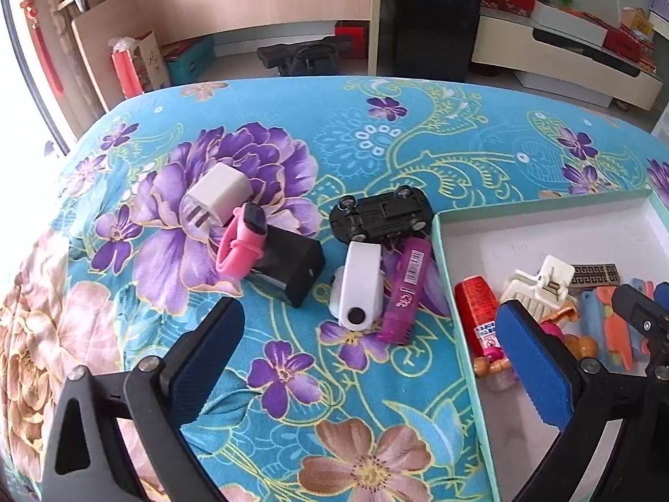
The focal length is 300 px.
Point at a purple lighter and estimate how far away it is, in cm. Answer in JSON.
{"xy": [406, 287], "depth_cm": 19.4}
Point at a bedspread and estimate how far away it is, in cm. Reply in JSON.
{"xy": [317, 411], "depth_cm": 14.8}
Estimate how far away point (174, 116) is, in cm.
32.5
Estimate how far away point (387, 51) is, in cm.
124.7
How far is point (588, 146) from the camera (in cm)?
31.0
